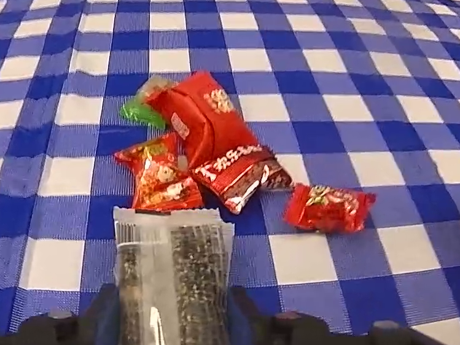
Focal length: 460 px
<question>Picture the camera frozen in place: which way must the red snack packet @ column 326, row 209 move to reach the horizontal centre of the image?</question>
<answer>Left</answer>
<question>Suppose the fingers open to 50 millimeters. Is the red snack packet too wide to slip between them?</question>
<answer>No</answer>
